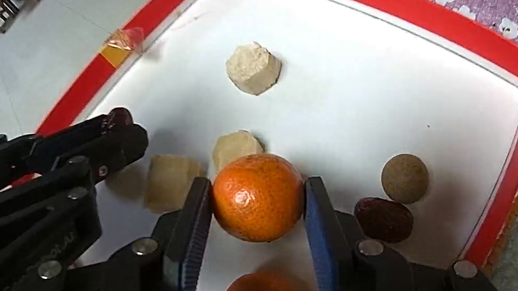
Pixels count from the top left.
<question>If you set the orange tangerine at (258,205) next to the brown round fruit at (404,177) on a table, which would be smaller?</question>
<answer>The brown round fruit</answer>
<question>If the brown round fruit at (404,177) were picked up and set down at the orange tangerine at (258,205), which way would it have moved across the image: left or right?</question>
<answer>Left</answer>
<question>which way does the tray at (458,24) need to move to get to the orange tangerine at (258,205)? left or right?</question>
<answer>Left</answer>
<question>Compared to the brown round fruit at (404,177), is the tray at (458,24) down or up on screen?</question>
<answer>Up</answer>
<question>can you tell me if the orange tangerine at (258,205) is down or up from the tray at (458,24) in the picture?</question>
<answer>Down</answer>
